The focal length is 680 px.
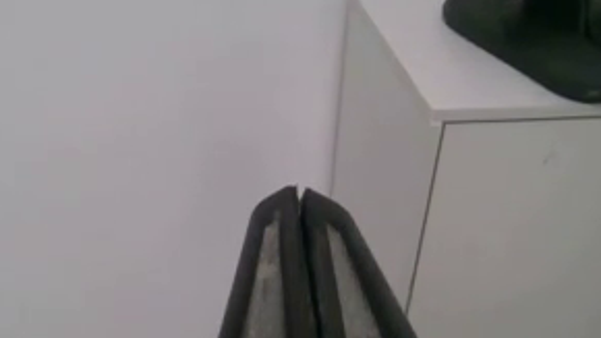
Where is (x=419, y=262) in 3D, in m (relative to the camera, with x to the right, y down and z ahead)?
(0.091, 0.072, 0.526)

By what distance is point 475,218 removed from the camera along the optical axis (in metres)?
0.515

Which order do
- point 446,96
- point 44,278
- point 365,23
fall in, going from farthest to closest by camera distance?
point 44,278 > point 365,23 > point 446,96

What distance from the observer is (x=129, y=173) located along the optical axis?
75.9cm

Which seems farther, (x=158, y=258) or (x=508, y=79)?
(x=158, y=258)

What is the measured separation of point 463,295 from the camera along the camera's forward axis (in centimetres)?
55.7

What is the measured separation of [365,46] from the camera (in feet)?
2.077

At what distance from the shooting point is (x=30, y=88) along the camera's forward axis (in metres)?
0.693

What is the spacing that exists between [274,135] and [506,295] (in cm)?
31.4

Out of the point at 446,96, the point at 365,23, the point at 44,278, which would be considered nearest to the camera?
the point at 446,96

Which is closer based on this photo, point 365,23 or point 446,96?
point 446,96

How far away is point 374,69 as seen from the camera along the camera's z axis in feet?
2.001

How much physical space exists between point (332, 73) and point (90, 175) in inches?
11.41

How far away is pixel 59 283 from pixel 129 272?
0.292 ft

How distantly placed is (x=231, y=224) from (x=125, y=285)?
6.31 inches

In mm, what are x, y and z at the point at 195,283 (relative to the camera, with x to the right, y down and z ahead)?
(-134, 145, 849)

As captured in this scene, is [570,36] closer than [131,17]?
Yes

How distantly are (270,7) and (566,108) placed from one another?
0.326m

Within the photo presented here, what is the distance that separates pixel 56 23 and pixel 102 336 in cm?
41.9

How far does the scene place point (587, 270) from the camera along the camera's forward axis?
568 millimetres

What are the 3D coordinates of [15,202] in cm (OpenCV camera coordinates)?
(-32.6, 3.7, 75.4)

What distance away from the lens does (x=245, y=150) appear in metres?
0.768

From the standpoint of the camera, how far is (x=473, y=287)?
553 millimetres
